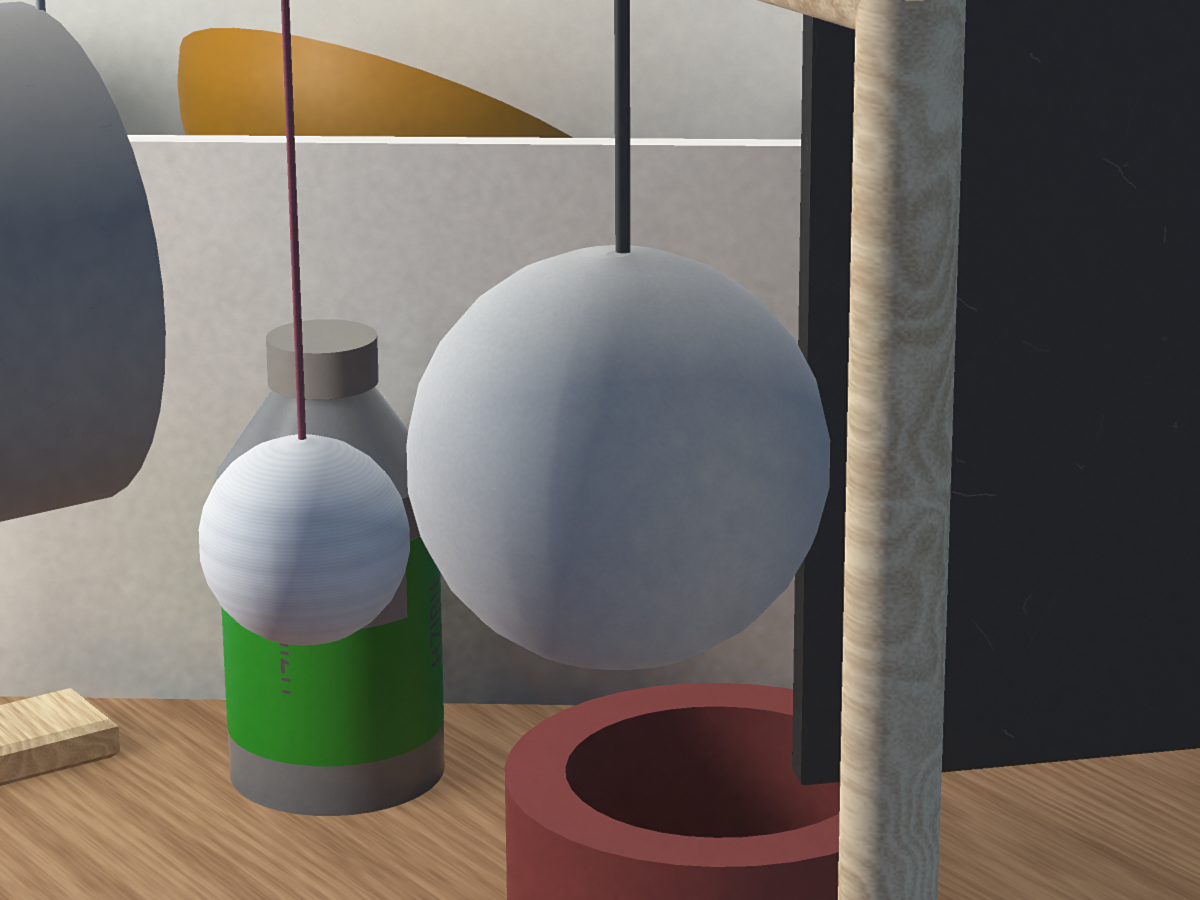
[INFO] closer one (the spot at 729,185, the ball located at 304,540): the ball located at 304,540
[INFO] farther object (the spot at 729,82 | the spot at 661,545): the spot at 729,82
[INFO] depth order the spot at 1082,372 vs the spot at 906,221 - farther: the spot at 1082,372
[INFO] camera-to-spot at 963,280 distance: 0.712m
